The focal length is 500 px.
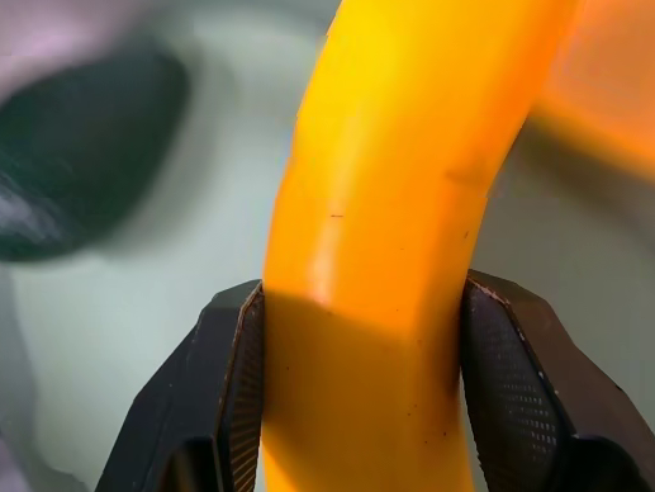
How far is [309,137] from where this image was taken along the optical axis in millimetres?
86

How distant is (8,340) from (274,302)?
0.515ft

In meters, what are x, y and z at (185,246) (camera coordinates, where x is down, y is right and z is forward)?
(0.000, -0.047, 0.165)

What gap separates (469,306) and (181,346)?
0.160ft

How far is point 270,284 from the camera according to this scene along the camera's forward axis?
8.8 cm

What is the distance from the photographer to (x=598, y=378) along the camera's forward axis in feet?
0.214

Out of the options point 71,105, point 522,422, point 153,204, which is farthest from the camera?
point 153,204

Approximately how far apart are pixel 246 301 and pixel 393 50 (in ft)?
0.153

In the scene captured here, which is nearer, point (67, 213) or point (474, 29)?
point (474, 29)

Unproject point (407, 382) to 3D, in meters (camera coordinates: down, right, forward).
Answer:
(0.021, 0.012, 0.078)

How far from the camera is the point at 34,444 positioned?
17.8 centimetres

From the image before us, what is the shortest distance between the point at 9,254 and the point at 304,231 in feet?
0.368

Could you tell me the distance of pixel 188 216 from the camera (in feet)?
0.546

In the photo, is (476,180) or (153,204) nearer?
(476,180)

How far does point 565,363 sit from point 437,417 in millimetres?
23

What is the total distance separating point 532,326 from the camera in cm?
7.3

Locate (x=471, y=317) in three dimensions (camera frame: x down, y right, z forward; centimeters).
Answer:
(1.2, 2.5, 8.6)

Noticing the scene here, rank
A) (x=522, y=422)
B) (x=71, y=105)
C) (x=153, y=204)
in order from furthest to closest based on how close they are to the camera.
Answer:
1. (x=153, y=204)
2. (x=71, y=105)
3. (x=522, y=422)

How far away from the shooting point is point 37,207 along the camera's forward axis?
0.475 feet

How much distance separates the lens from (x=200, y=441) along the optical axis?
0.060 metres

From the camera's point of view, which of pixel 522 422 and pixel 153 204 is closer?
pixel 522 422

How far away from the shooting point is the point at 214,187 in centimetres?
16.5

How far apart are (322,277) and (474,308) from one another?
0.027m
